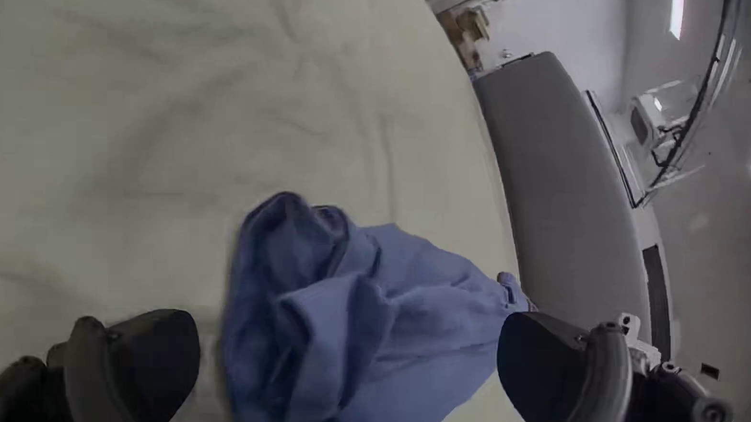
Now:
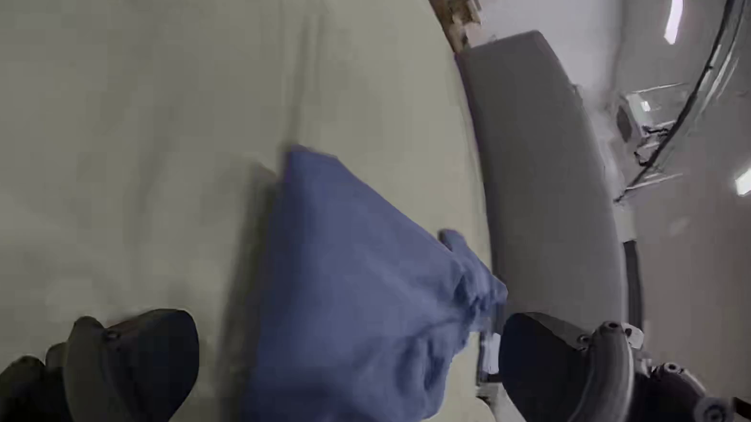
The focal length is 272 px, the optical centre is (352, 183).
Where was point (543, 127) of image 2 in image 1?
[561, 147]
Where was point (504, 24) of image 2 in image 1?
[513, 38]
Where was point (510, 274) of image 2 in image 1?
[538, 288]
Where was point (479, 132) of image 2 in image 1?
[501, 157]
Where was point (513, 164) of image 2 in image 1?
[535, 185]
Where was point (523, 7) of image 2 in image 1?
[530, 16]
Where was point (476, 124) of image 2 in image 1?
[498, 149]
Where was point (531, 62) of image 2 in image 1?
[544, 82]
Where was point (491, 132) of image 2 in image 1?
[513, 156]
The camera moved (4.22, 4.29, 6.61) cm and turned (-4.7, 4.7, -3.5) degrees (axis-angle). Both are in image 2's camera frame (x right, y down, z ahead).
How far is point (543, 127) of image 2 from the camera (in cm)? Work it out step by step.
Same point in image 1: (561, 147)
Lens distortion: too large to triangulate
Depth by eye ≈ 88.0 cm
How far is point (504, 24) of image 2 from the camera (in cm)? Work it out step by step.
Same point in image 1: (513, 38)
Lens distortion: too large to triangulate
Depth by eye ≈ 550.5 cm
